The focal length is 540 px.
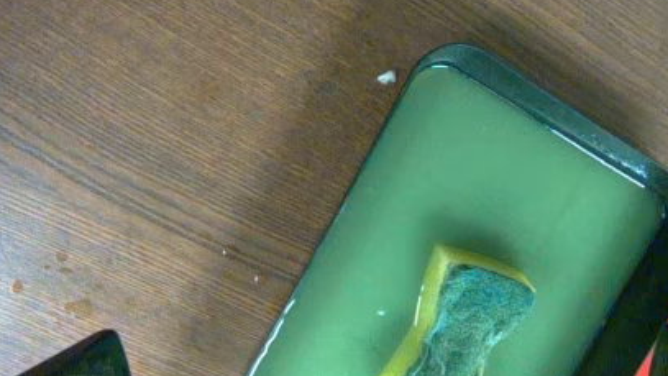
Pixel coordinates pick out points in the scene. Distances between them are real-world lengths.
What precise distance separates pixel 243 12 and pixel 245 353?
0.181m

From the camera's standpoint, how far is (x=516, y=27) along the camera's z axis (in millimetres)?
280

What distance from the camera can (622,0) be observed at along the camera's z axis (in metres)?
0.281

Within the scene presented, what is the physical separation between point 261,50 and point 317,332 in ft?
0.505

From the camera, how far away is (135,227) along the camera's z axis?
28.6 centimetres

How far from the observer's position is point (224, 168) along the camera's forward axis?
0.284 metres

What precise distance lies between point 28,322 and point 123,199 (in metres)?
0.080

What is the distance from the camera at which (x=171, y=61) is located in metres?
0.274

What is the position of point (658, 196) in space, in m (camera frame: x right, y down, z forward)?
(0.189, 0.005, 0.291)

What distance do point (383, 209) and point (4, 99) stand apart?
194 mm

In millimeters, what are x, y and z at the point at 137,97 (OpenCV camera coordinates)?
(-97, -45, 276)

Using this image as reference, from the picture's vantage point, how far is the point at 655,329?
0.891 feet

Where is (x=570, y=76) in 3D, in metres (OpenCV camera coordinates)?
(0.134, -0.063, 0.286)

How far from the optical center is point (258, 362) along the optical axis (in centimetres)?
29.9

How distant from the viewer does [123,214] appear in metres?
0.285

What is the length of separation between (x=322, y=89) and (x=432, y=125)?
0.061 meters

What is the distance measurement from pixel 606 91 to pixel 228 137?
0.695ft

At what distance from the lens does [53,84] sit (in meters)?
0.273
